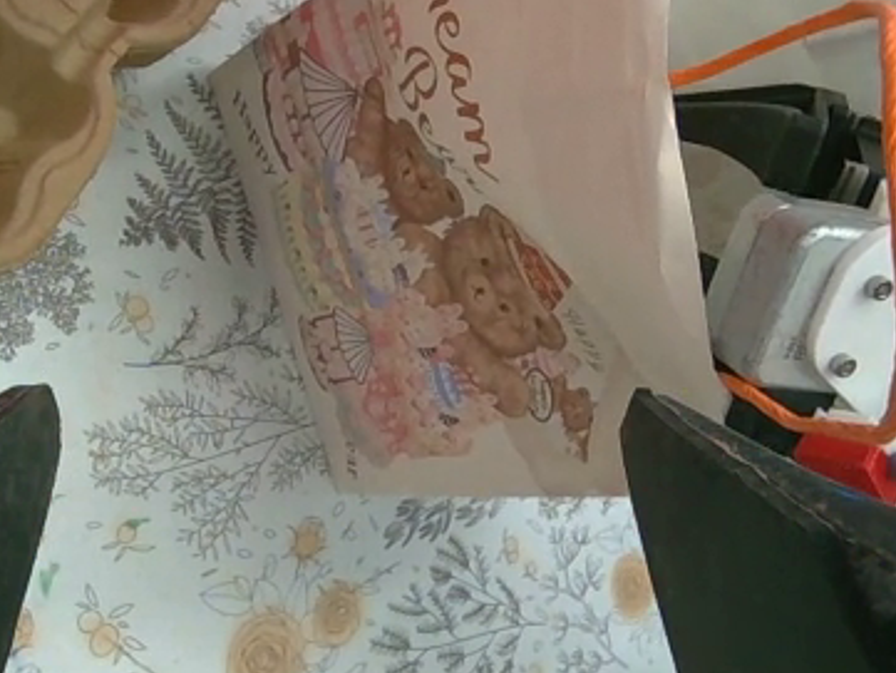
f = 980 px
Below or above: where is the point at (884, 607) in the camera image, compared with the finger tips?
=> Below.
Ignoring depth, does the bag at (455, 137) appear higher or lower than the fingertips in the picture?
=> Higher.
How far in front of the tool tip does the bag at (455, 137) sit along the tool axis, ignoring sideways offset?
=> About 6.8 inches.
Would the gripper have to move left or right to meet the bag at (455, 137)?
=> Right.
